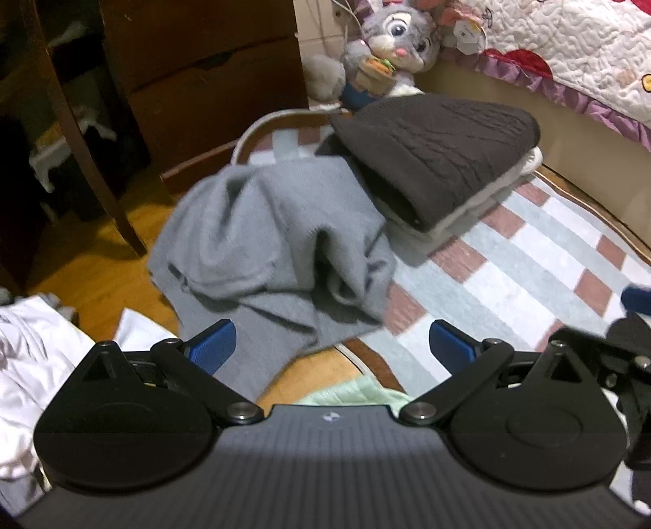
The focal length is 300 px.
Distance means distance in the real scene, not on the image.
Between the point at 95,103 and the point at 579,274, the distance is 100.0 cm.
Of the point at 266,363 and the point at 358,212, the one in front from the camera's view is the point at 266,363.
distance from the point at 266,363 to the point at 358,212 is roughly 20.1 cm
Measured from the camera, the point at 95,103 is 47.7 cm away.
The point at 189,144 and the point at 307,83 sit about 30.1 cm from each other.
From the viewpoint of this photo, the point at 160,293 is 39.1 cm away.
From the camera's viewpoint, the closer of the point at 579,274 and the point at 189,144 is the point at 579,274.
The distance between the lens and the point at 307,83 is 62.3 cm.
